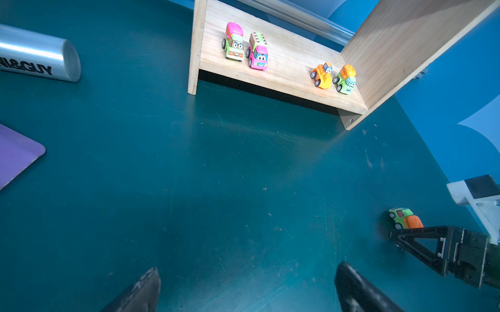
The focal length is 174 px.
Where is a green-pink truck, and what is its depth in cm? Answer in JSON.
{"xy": [234, 41], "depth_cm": 26.8}
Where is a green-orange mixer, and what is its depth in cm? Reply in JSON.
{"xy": [345, 80], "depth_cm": 35.7}
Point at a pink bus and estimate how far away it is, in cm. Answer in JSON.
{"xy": [258, 50], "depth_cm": 27.7}
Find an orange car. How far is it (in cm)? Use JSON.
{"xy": [322, 75], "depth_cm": 33.7}
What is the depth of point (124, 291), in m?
0.173
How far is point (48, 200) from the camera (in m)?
0.181
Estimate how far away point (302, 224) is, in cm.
27.7
